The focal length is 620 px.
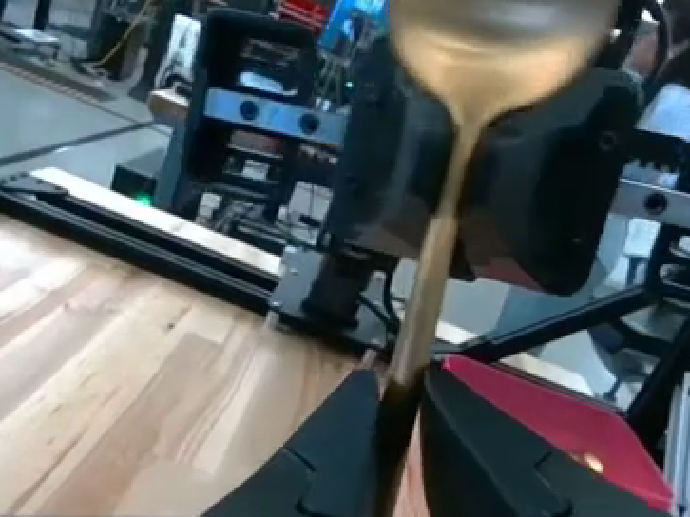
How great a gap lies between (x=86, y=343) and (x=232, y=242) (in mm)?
323

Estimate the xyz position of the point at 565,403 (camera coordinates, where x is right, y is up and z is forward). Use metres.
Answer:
(0.206, -0.136, 0.565)

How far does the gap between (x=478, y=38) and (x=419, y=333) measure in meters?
0.051

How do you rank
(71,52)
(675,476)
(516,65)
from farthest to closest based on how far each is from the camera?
(71,52) → (675,476) → (516,65)

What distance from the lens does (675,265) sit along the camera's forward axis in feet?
0.603

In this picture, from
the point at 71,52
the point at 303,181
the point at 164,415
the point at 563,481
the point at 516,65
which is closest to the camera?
the point at 563,481

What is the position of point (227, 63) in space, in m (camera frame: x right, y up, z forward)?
(-0.039, 0.065, 0.209)

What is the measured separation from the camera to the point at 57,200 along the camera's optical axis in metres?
0.685

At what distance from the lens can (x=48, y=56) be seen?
5392 millimetres

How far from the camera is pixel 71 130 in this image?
4.103 meters

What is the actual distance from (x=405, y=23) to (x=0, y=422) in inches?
14.76

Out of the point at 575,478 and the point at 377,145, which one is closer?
the point at 575,478

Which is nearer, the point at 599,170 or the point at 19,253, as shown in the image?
the point at 599,170

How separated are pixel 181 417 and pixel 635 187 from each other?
14.31 inches

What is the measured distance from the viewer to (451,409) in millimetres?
86

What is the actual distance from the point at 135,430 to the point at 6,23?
6.091 m

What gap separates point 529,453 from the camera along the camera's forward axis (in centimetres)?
7.1

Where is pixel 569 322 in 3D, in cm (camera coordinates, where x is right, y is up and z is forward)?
(22.9, -6.5, 62.4)

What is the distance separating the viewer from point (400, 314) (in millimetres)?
748

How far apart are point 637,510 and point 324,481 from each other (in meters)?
0.032

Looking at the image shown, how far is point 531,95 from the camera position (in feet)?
0.347

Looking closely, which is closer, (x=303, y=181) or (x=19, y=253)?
(x=303, y=181)

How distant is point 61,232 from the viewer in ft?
2.108
